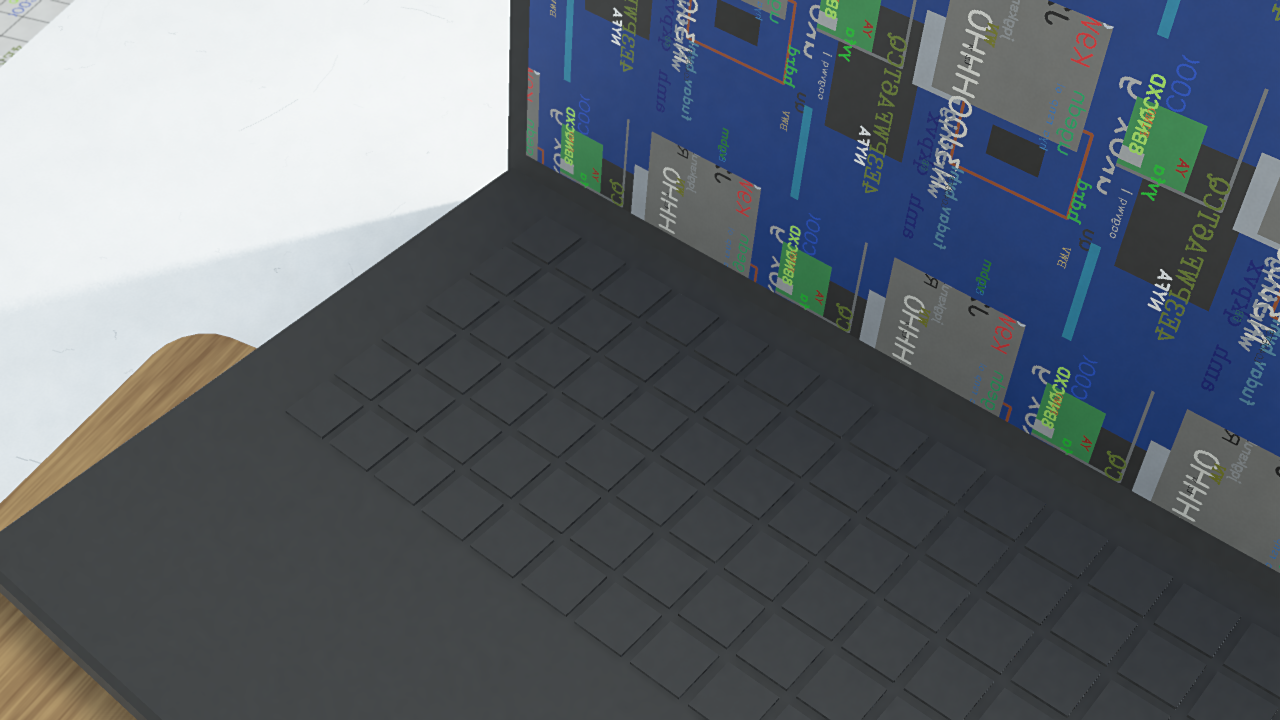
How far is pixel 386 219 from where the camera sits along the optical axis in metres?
0.536

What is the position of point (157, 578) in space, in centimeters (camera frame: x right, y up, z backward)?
(-12.8, -5.8, -41.8)

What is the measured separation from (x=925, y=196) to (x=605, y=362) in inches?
4.30

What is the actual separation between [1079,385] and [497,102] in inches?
10.11

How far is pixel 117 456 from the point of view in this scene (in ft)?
1.469

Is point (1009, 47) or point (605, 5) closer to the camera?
point (1009, 47)

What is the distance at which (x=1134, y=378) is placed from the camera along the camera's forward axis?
40.3 cm

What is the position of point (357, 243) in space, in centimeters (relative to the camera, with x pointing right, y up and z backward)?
(-9.5, 3.9, -52.8)

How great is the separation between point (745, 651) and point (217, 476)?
158 mm

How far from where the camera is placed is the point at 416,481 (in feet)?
1.437

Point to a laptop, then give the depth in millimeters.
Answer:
(751, 397), 457 millimeters

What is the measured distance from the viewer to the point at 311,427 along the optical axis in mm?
453

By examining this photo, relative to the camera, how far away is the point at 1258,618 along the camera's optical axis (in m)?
0.403

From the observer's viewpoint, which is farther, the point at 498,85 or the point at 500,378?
the point at 498,85

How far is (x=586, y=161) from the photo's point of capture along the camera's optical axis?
19.91 inches

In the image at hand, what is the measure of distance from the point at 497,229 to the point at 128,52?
19.4cm

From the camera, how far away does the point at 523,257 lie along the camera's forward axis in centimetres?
50.1

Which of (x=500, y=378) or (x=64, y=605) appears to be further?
(x=500, y=378)
